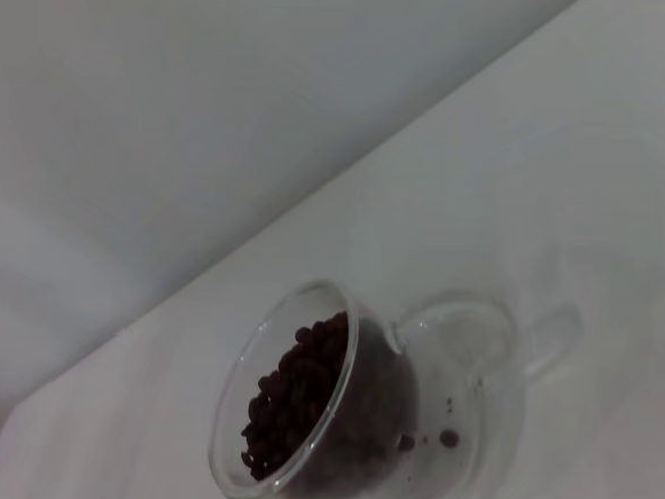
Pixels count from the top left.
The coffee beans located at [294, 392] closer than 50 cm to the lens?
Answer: yes
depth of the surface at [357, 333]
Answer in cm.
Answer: approx. 20.5 cm
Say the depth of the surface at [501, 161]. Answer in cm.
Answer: approx. 32.9 cm
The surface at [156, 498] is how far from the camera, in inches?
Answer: approx. 14.5 in
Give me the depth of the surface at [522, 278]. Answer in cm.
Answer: approx. 26.5 cm
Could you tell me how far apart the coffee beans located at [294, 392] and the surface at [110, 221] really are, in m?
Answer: approx. 0.335 m
